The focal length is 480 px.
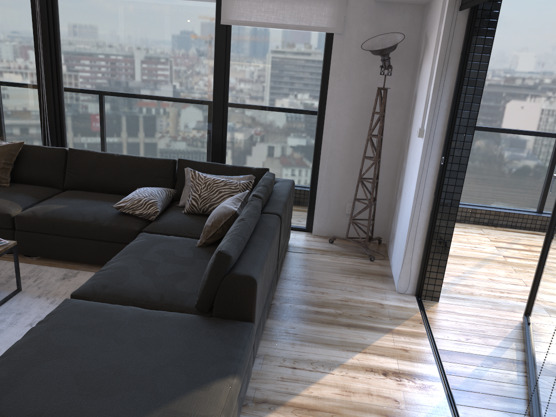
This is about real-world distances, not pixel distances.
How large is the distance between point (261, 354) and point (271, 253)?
577 mm

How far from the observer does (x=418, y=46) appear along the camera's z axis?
12.7 ft

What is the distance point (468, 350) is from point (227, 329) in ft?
5.26

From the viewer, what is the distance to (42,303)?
303 centimetres

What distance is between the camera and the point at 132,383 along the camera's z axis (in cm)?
183

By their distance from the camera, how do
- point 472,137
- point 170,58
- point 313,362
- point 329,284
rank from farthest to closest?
point 170,58 > point 329,284 > point 472,137 > point 313,362

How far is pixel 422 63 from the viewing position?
11.8ft

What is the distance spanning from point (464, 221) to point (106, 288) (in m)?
4.11

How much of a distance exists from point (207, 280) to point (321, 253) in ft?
6.28

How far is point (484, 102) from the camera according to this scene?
123ft

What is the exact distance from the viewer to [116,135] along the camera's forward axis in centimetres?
458

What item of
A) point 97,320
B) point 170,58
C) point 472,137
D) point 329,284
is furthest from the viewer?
point 170,58

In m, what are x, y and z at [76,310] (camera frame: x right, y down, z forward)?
(-0.97, 0.46, 2.32)

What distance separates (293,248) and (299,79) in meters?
1.48

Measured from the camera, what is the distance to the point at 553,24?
3425 cm

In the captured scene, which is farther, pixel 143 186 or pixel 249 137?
pixel 249 137

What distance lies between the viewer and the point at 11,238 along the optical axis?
3567 millimetres

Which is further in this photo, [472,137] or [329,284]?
[329,284]

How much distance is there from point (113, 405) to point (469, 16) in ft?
9.27

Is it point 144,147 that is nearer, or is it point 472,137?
point 472,137

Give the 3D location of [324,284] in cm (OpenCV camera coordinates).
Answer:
(35, 51, 360)

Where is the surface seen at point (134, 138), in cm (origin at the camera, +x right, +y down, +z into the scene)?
(-136, -74, 457)

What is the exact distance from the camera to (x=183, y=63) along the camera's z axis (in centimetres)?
429
